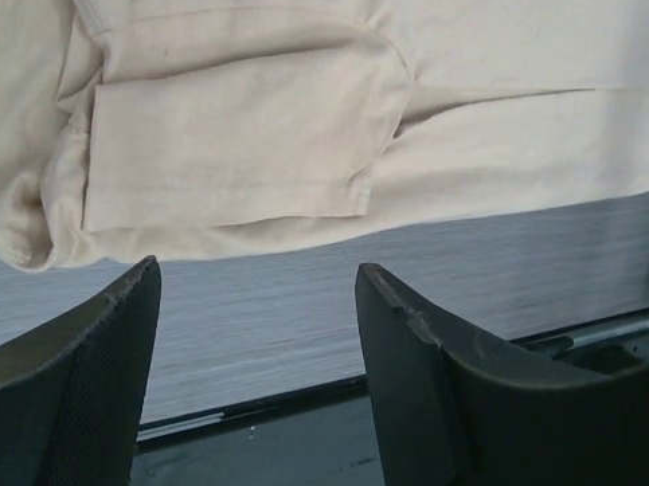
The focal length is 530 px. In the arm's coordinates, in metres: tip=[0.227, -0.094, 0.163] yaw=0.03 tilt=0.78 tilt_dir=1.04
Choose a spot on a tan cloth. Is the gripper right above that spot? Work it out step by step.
Tan cloth: at (187, 67)
Spot straight below the gripper: (131, 175)
Offset right in the picture ≈ 0.033 m
Offset up in the picture ≈ 0.055 m
Picture right, in the arm's axes = (cos(yaw), sin(yaw)) = (cos(0.03), sin(0.03)) = (1.000, 0.030)
Picture up, in the arm's axes = (-sin(yaw), cos(yaw)) = (-0.030, 1.000)
Move = offset right × picture right + offset up × picture up = 0.033 × (1.000, 0.030) + 0.055 × (-0.030, 1.000) = (0.031, 0.056) m
New position = tip + move = (0.227, -0.094) + (0.031, 0.056) = (0.258, -0.038) m
Distance to move = √(0.031² + 0.056²) = 0.064 m
Lined up (within 0.02 m)? 0.064 ≥ 0.02, so no
